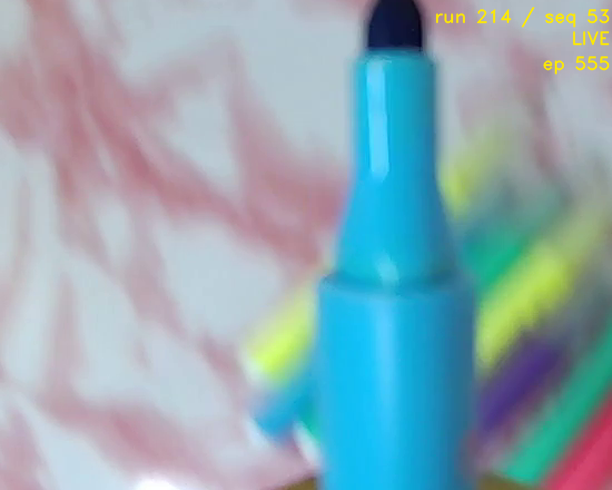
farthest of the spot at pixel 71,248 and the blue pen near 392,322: The spot at pixel 71,248
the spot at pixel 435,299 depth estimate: 5.9 centimeters
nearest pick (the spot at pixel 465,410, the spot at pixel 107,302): The spot at pixel 465,410
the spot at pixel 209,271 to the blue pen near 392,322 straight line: 22.6 centimeters
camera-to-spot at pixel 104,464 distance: 27.2 centimeters
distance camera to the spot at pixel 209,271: 28.1 centimeters
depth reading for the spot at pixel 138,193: 30.4 centimeters
